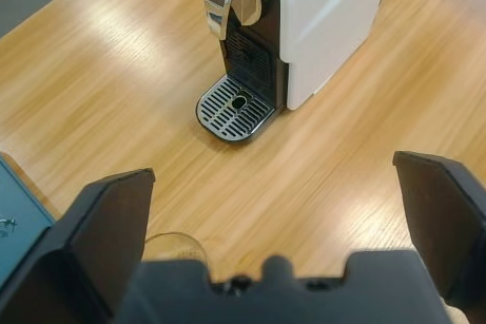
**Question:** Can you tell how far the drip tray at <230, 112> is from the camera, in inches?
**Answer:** 15

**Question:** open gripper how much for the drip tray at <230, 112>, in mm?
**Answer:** 81

